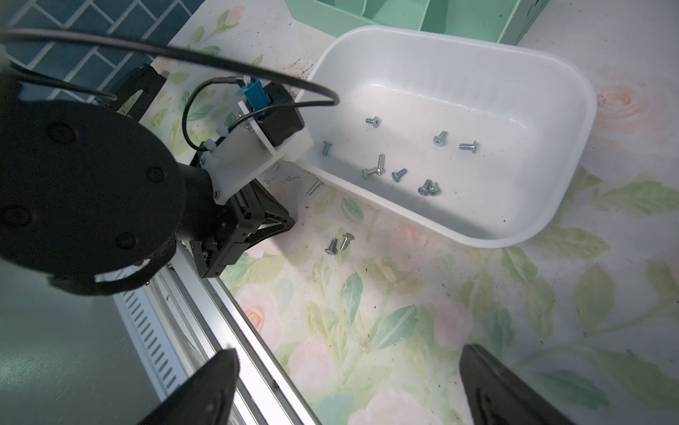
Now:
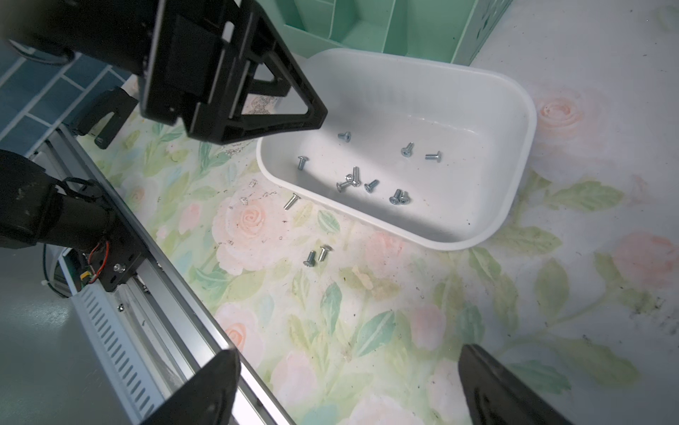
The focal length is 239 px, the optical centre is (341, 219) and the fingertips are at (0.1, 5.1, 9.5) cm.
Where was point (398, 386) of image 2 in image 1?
[417, 383]
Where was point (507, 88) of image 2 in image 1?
[562, 72]
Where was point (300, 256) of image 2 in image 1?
[321, 243]
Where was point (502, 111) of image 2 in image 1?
[554, 98]
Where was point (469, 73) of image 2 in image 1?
[518, 54]
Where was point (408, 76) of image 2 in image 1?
[447, 57]
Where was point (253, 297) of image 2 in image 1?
[273, 281]
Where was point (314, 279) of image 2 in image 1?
[335, 268]
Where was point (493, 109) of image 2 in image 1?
[542, 96]
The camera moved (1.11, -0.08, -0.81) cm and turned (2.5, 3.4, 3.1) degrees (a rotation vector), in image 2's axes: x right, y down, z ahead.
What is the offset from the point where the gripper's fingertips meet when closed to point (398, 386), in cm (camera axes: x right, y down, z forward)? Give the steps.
Match in image 1: (417, 383)
Lens distortion: small
Corrected for the turn = (417, 383) rotated by (-2.5, -3.4, -3.1) degrees = (413, 392)
Disparity in x = 413 - 398 = 15 px
Pixels from centre = 413 - 341 = 72 px
Depth = (focal length × move right - pixels from centre × move ahead) / disparity = (239 × 1.11 - 72 × (-0.81)) / 15 = (265.29 - (-58.32)) / 15 = 323.61 / 15 = 21.6 cm
Right of the camera ≈ 5.1 cm
Down from the camera ≈ 14.1 cm
Offset = (right, down, depth) - fingertips = (5.1, 14.1, 21.6) - (0.1, 5.1, 9.5) = (5.0, 9.0, 12.1) cm
Between the fingers? no
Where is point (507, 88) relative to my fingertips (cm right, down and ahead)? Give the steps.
Match in image 1: (562, 72)
Lens distortion: small, but non-square pixels can throw off triangulation
Estimated depth ≈ 21.3 cm
Right of the camera ≈ 14.8 cm
Down from the camera ≈ -10.9 cm
Offset = (right, down, depth) - fingertips = (14.8, -10.9, 21.3) - (0.1, 5.1, 9.5) = (14.7, -16.0, 11.8) cm
Between the fingers? no
